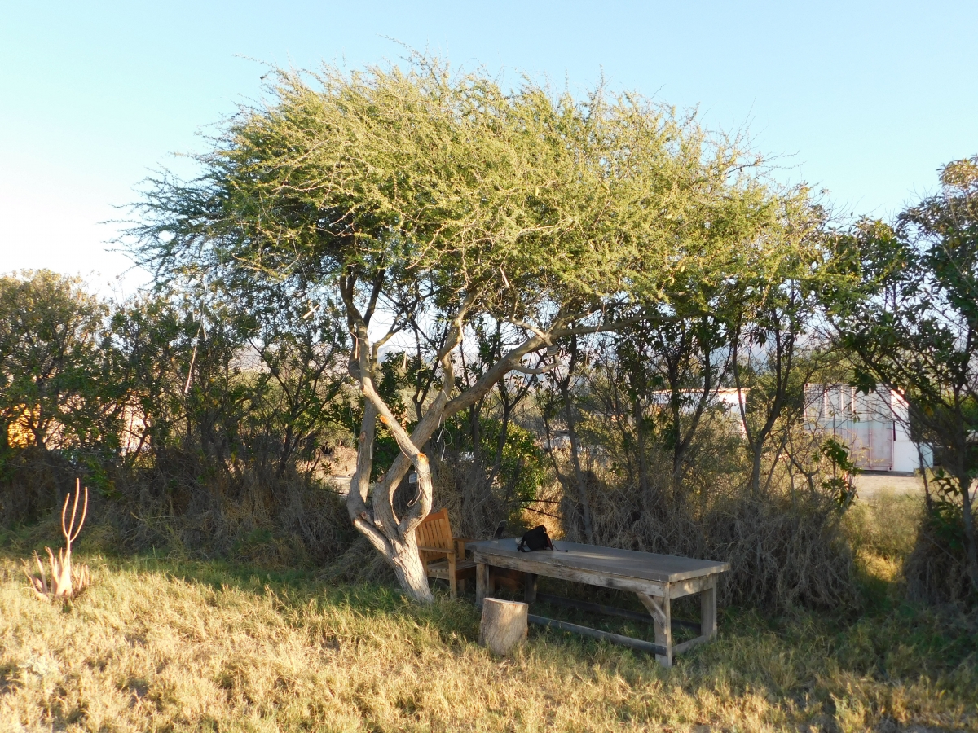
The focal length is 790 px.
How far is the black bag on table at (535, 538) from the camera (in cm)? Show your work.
Endpoints: (516, 548), (555, 548)
Real span ≈ 36.0 cm
Apparent span = 555 - 516 = 39 px
Distance from the camera = focal length · real span / apparent span = 790 · 36.0 / 39 = 729.2 cm
